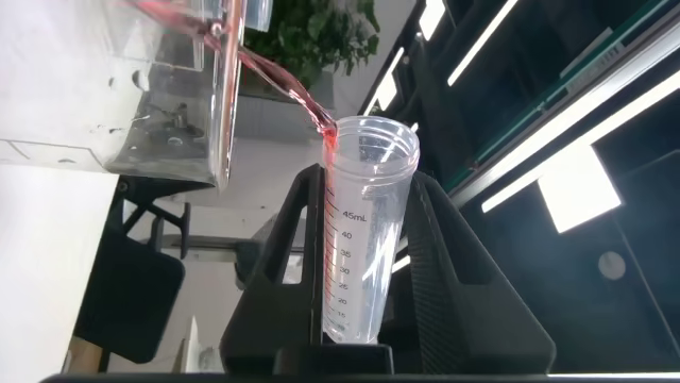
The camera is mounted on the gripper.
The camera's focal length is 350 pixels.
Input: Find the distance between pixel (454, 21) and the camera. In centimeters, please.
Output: around 358 centimeters
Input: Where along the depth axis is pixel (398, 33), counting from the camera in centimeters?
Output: around 362 centimeters
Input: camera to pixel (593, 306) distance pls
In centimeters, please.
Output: around 249 centimeters
